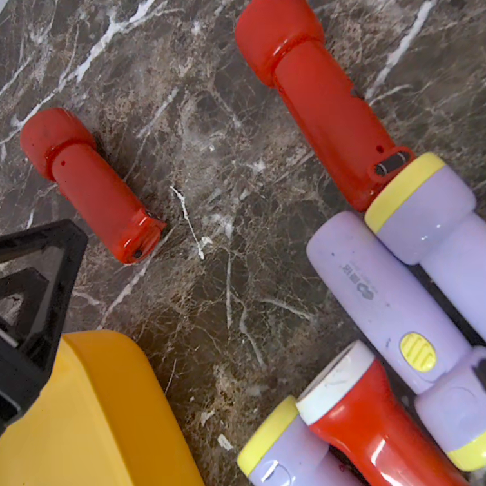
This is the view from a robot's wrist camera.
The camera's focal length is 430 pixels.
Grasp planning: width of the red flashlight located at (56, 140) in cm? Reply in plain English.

In reality, the red flashlight located at (56, 140) is 3.2 cm wide.

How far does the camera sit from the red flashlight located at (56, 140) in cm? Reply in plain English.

From the lens, the red flashlight located at (56, 140) is about 29.0 cm away.

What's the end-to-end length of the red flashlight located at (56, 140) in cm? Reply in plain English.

Taking its longest dimension, the red flashlight located at (56, 140) measures about 12.3 cm.

